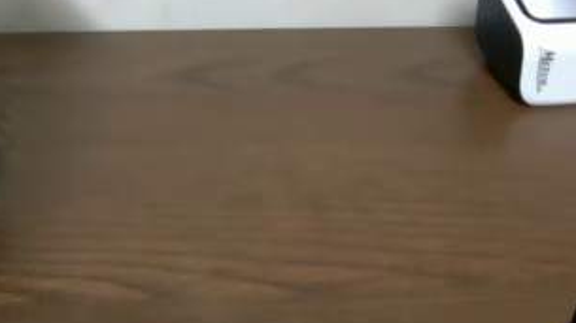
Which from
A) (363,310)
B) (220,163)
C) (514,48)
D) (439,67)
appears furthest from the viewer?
(439,67)

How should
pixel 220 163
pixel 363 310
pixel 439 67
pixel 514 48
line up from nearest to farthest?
pixel 363 310 < pixel 220 163 < pixel 514 48 < pixel 439 67

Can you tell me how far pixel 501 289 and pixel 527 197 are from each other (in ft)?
0.28

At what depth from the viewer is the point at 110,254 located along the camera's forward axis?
0.35m

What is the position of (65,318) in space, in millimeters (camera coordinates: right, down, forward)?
(-113, 79, 311)

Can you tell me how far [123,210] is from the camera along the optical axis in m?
0.38

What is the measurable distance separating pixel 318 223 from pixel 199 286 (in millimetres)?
82

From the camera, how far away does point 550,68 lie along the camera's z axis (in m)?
0.46

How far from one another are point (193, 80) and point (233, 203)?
0.544ft

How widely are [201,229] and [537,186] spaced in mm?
218

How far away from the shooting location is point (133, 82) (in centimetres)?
51.0

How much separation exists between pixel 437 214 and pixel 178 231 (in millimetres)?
157

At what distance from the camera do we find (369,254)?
0.35m

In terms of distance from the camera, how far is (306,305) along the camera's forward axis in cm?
32.2

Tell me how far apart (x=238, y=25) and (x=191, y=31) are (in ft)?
0.15

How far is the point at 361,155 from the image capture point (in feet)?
1.41

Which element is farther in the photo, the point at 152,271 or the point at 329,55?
the point at 329,55

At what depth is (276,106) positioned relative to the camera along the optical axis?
0.48m

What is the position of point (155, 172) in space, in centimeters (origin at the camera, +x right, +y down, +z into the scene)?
(-8.9, 0.7, 41.0)

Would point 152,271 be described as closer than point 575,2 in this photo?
Yes

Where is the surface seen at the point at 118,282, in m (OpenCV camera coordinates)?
(-0.092, 0.064, 0.331)

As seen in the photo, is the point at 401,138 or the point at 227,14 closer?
the point at 401,138

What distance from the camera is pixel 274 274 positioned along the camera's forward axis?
339 mm
